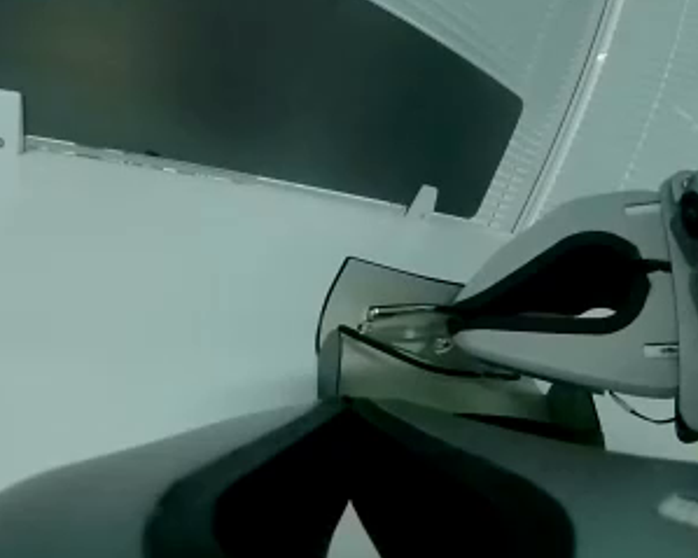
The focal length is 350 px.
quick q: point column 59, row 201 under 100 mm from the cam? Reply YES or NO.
NO.
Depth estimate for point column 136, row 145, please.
29.6 cm.
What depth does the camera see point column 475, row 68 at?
42.9 cm.
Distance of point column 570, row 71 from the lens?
56.3 cm.
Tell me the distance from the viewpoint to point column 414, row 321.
17.4 cm.
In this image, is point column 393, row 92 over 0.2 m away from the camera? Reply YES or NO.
YES.
